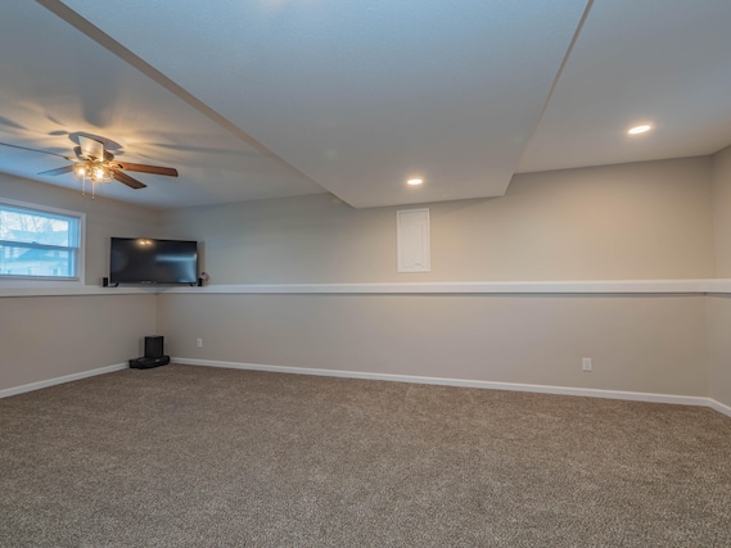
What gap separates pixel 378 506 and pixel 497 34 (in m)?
2.29

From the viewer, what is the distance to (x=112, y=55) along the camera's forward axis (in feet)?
5.80

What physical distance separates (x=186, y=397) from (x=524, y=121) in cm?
389

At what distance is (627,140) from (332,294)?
131 inches

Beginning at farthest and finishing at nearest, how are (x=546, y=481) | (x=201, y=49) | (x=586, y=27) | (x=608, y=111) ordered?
1. (x=608, y=111)
2. (x=546, y=481)
3. (x=586, y=27)
4. (x=201, y=49)

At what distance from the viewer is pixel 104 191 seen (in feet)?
14.0

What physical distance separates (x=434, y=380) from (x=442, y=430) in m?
1.29

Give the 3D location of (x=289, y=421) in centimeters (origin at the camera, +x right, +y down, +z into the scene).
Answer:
(-66, 128, 297)

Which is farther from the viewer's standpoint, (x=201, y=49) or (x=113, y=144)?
(x=113, y=144)

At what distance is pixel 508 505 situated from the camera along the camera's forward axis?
1.90 metres

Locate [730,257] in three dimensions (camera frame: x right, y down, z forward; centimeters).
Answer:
(321, -15, 322)

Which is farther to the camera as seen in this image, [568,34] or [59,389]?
[59,389]

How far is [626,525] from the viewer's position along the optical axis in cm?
177

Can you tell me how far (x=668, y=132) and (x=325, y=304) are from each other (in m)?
3.71

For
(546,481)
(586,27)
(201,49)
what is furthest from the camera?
(546,481)

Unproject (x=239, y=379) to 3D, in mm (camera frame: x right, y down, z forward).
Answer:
(-1591, 1326, 4291)

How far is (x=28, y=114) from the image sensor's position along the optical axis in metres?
2.34

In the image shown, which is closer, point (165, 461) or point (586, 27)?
point (586, 27)

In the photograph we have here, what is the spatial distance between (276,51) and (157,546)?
2260mm

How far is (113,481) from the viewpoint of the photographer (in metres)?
2.02

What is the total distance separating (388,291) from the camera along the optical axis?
4280 mm

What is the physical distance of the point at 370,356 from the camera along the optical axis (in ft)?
14.3

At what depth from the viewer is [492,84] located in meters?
1.75
